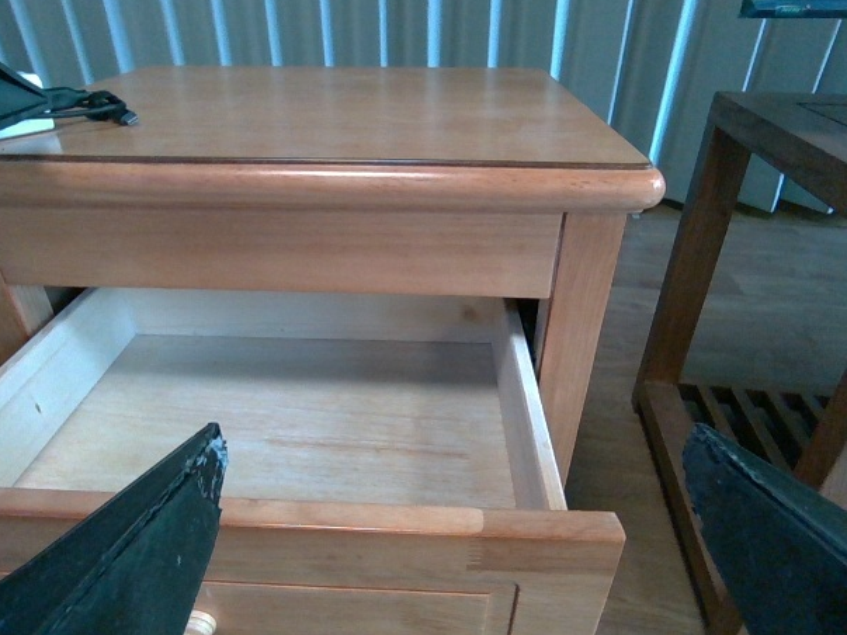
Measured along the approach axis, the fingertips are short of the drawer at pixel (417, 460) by 21.7 centimetres.
